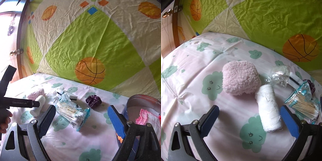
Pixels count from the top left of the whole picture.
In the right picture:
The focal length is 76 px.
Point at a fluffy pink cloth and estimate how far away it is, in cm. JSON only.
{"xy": [240, 77], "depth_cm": 12.2}
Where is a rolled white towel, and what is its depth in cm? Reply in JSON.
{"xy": [268, 109], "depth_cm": 11.6}
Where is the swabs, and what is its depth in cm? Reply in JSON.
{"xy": [303, 106], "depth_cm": 13.6}
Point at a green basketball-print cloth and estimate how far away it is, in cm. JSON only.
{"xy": [276, 24], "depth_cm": 18.3}
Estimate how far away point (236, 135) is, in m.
0.098
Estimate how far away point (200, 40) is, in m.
0.222
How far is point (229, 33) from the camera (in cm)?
28.0
